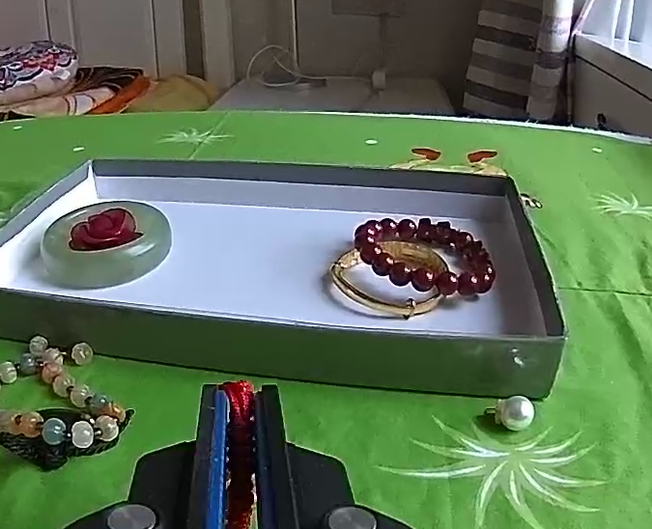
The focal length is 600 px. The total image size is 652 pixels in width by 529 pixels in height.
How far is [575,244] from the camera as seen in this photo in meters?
0.361

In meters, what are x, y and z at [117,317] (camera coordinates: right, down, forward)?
(-0.090, 0.023, 0.246)

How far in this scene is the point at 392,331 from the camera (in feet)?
0.759

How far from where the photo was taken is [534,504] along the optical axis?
0.637ft

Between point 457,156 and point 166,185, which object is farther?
point 457,156

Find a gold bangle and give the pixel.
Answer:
[377,293]

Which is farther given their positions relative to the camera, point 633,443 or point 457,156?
point 457,156

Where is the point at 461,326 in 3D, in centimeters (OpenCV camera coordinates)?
(6.6, 3.0, 28.5)

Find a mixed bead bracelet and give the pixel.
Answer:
(48, 404)

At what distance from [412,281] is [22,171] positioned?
37.1 centimetres

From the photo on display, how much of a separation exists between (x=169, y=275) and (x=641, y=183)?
15.64 inches

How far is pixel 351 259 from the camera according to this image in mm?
324

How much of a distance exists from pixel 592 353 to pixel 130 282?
0.244 meters

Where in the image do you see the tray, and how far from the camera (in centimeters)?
[232,337], 24.3 centimeters

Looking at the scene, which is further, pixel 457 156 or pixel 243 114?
pixel 243 114

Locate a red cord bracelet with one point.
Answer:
(237, 491)

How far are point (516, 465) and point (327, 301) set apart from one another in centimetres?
13.0

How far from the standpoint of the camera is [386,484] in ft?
0.672

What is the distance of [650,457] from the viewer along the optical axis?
0.684 ft

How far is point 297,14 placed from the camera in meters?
1.417

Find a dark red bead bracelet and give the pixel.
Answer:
(425,255)

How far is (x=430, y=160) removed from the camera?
48.8 centimetres
